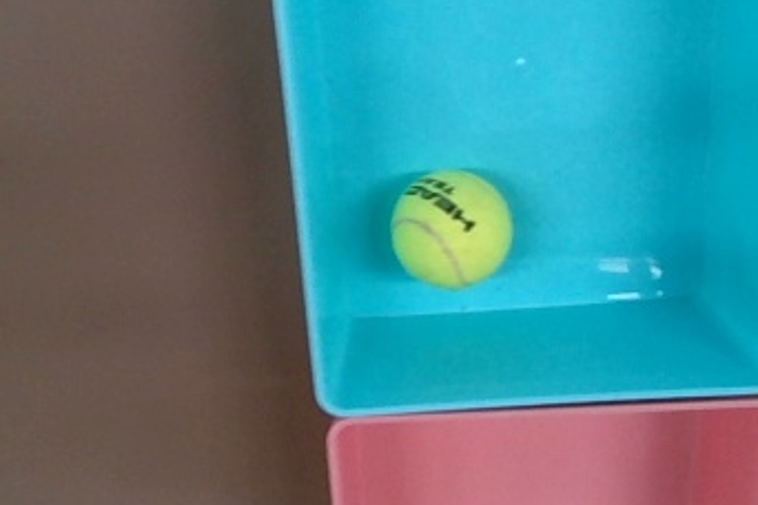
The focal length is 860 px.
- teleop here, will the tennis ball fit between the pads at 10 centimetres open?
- yes
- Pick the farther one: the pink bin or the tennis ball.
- the pink bin
